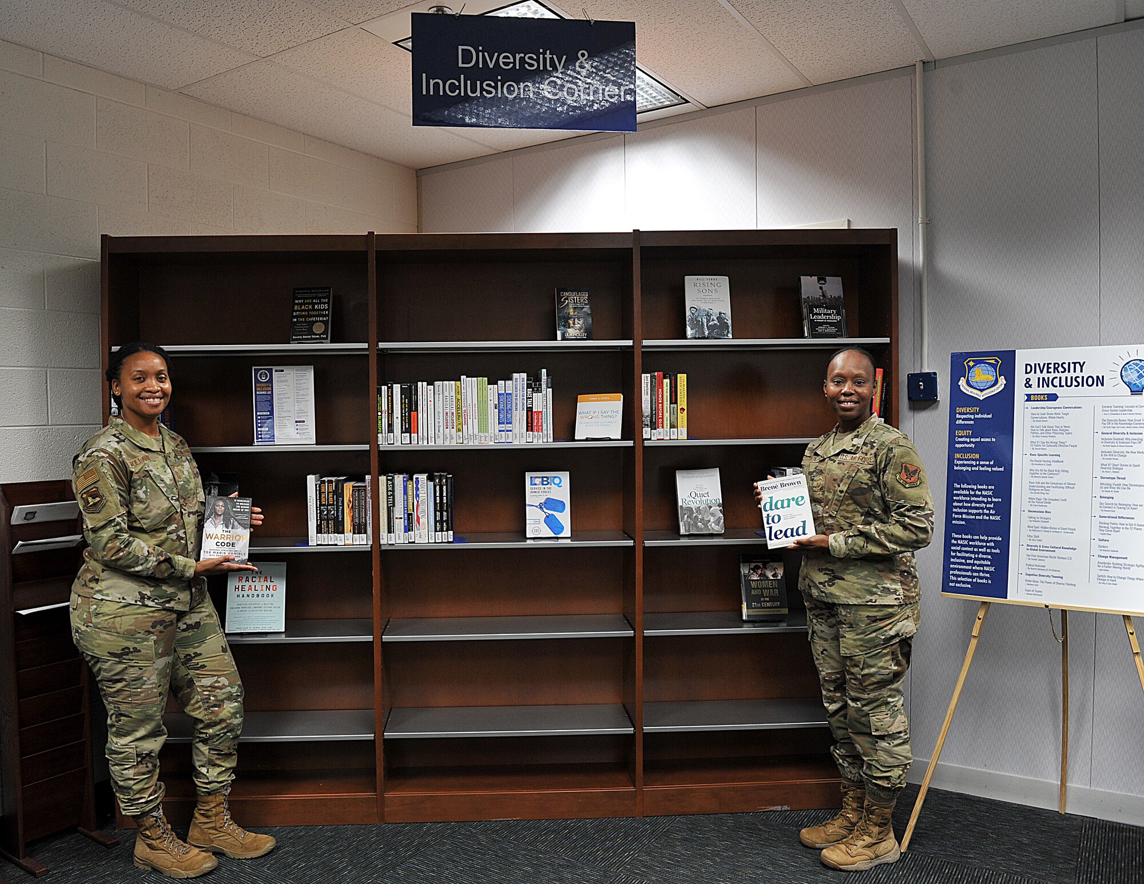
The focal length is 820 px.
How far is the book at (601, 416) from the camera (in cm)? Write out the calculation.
Endpoints: (575, 416), (622, 416)
Physical span ≈ 19.1 cm
Span in pixels = 622 - 575 = 47 px
Depth = focal length · physical span / span in pixels = 820 · 19.1 / 47 = 333.2 cm
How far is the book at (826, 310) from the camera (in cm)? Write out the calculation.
Endpoints: (822, 276), (822, 337)
Physical span ≈ 25.7 cm
Span in pixels = 337 - 276 = 61 px
Depth = focal length · physical span / span in pixels = 820 · 25.7 / 61 = 345.5 cm
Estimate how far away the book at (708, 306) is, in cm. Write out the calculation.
Endpoints: (708, 275), (708, 338)
Physical span ≈ 26.3 cm
Span in pixels = 338 - 275 = 63 px
Depth = focal length · physical span / span in pixels = 820 · 26.3 / 63 = 342.3 cm
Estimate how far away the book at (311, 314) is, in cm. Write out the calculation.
Endpoints: (311, 287), (311, 343)
Physical span ≈ 23.0 cm
Span in pixels = 343 - 287 = 56 px
Depth = focal length · physical span / span in pixels = 820 · 23.0 / 56 = 336.8 cm
